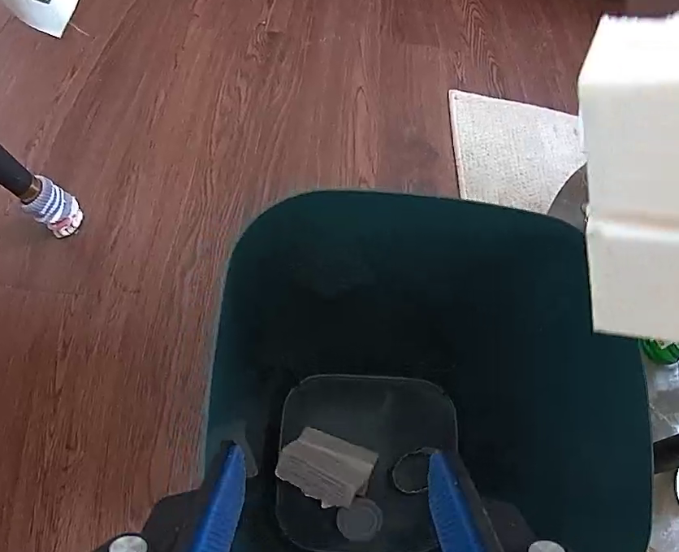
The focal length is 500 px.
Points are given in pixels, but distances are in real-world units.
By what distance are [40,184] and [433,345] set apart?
461 millimetres

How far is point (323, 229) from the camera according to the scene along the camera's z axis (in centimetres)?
28.2

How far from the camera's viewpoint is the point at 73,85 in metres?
0.69

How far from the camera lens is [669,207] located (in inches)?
2.94

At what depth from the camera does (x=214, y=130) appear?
0.65 m

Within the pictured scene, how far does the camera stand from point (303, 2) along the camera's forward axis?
0.81 metres

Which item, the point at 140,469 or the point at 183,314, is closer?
the point at 140,469

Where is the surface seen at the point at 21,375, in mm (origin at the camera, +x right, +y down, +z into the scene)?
(-362, 105, 477)

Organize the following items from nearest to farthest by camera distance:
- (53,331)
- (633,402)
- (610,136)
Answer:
(610,136)
(633,402)
(53,331)

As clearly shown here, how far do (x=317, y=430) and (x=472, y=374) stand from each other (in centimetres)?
15.5

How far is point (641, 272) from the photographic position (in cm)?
8.6

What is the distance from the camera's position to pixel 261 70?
708 millimetres

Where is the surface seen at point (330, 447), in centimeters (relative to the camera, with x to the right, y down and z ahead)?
(-0.8, 15.4, 43.3)

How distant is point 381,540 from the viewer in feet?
1.38

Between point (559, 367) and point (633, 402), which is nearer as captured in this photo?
point (633, 402)

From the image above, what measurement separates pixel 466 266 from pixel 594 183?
23.5 centimetres

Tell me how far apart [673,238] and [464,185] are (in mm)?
570

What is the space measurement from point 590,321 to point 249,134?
50.8cm

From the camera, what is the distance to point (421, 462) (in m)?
0.46

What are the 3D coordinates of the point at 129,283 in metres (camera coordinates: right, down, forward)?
(-0.240, 0.005, 0.538)

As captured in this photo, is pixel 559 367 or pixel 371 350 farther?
pixel 371 350

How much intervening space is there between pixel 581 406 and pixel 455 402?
217 millimetres

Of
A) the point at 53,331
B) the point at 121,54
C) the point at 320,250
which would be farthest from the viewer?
the point at 121,54
